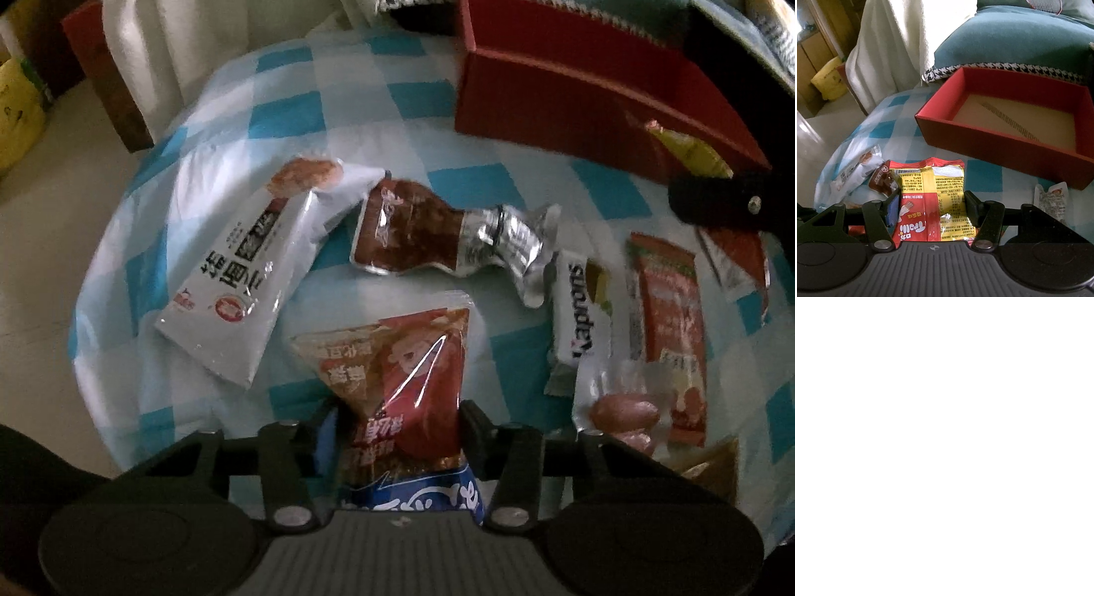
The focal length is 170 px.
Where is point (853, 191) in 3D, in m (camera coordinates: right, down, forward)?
(-0.176, 0.082, 0.287)

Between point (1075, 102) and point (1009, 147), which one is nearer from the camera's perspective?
point (1009, 147)

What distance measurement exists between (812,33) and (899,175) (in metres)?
1.97

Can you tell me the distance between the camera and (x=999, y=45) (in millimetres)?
300

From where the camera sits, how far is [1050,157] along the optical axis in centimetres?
18.6

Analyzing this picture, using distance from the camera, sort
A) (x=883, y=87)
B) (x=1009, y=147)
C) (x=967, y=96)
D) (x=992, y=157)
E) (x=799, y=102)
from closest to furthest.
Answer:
(x=1009, y=147), (x=992, y=157), (x=967, y=96), (x=883, y=87), (x=799, y=102)

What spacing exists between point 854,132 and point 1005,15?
22.52 inches

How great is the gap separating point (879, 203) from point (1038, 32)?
409mm

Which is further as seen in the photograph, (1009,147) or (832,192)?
(832,192)

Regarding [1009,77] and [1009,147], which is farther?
[1009,77]

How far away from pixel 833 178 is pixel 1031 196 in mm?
384

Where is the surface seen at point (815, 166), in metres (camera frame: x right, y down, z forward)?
(-0.875, 0.114, 0.900)

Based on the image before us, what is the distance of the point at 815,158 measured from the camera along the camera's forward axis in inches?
37.31

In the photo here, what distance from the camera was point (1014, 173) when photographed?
243 millimetres

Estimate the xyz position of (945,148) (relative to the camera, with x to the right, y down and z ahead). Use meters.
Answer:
(0.001, -0.001, 0.297)

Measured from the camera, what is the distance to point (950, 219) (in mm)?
120

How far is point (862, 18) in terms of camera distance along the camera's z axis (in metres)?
0.34

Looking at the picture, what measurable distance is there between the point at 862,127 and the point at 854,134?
2.9cm

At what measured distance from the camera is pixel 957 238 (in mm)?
114

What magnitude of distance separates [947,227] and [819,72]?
173.0cm

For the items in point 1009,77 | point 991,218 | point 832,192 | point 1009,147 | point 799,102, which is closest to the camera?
point 991,218

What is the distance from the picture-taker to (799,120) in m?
1.52

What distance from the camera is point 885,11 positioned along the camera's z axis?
28.4 centimetres
